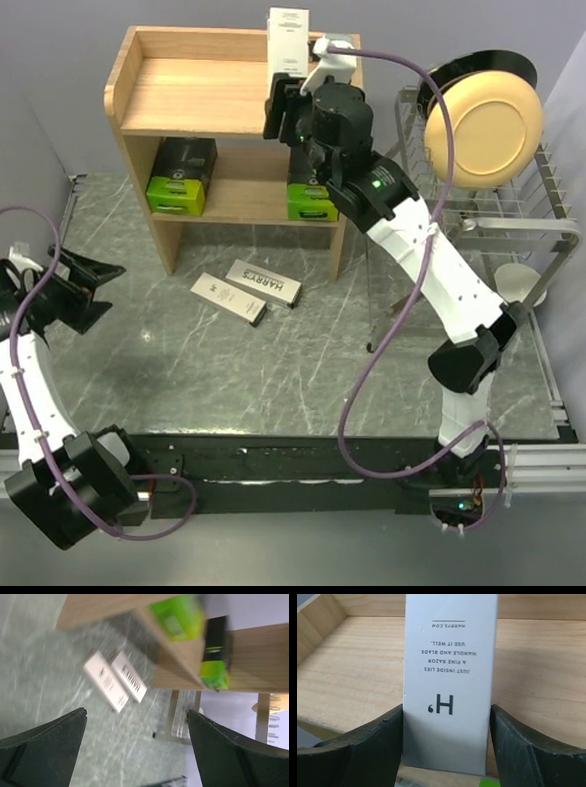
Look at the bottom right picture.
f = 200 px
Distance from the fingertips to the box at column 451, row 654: 5 cm.
